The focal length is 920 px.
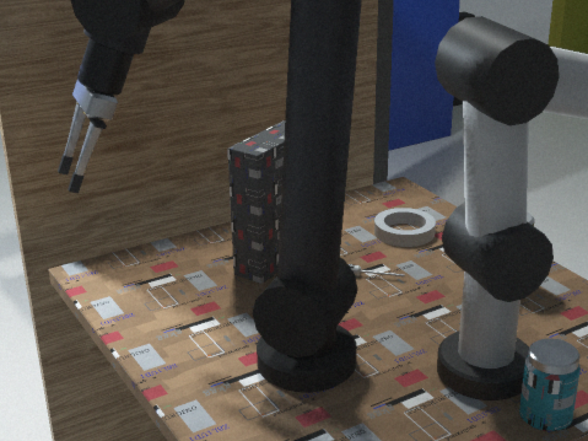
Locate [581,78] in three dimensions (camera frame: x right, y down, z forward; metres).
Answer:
(0.337, -0.167, 1.070)

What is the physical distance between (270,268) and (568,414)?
1.830ft

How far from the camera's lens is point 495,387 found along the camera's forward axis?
3.919 feet

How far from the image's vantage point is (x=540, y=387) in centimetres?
112.0

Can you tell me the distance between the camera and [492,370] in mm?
1211

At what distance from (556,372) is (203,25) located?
91.3cm

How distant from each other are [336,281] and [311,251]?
0.246ft

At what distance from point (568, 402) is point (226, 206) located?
893mm

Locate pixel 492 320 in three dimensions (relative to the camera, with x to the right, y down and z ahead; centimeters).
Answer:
(25.8, 12.9, 118.2)

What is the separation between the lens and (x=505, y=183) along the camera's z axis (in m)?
1.092

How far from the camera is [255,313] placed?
1.218m

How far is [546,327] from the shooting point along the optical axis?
4.482 feet

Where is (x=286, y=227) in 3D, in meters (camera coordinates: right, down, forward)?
(-0.009, 0.009, 1.168)

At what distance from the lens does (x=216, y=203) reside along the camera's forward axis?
182.5 centimetres

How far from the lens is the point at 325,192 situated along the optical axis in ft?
3.703

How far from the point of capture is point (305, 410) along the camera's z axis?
1198 millimetres
